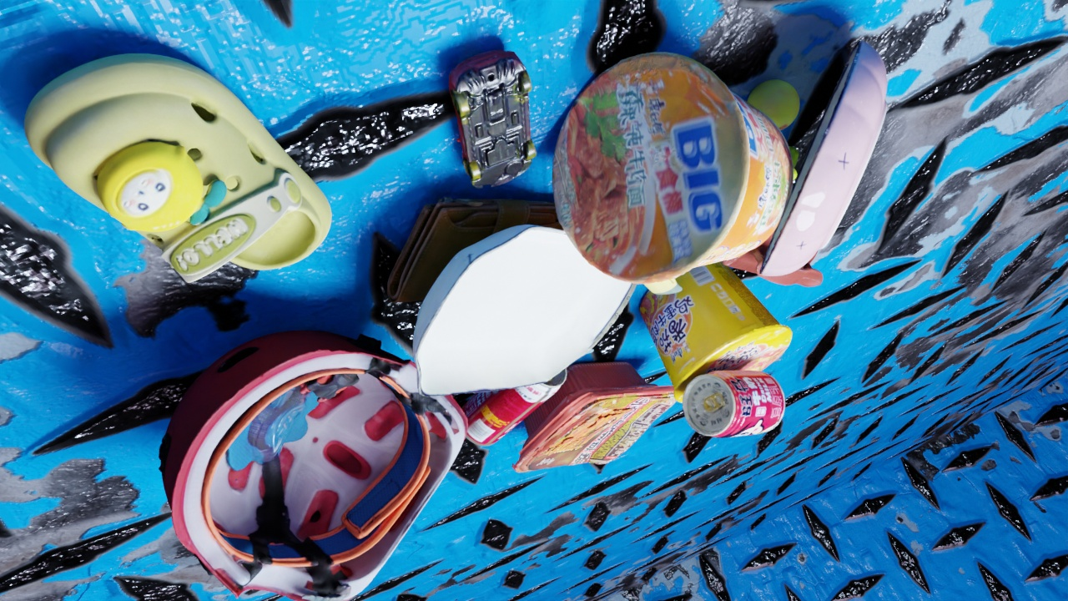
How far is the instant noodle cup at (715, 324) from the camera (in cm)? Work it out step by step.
Opposite edges: (669, 377), (788, 327)
True size parallel to the image plane ≈ 13.9 cm
Apparent size = √((788 - 669)² + (377 - 327)²) = 129 px
Focal length ≈ 770 px
Depth = focal length × true size / apparent size = 770 × 13.9 / 129 = 83.0 cm
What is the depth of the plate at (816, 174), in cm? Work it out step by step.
Opposite edges: (878, 53), (773, 276)
True size parallel to the image plane ≈ 19.5 cm
Apparent size = √((878 - 773)² + (276 - 53)²) = 246 px
Depth = focal length × true size / apparent size = 770 × 19.5 / 246 = 61.0 cm
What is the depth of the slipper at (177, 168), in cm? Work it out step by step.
Opposite edges: (67, 71), (299, 261)
True size parallel to the image plane ≈ 16.5 cm
Apparent size = √((299 - 67)² + (261 - 71)²) = 300 px
Depth = focal length × true size / apparent size = 770 × 16.5 / 300 = 42.4 cm
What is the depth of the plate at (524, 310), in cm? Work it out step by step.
Opposite edges: (420, 307), (625, 307)
True size parallel to the image plane ≈ 16.8 cm
Apparent size = 625 - 420 = 205 px
Depth = focal length × true size / apparent size = 770 × 16.8 / 205 = 63.1 cm
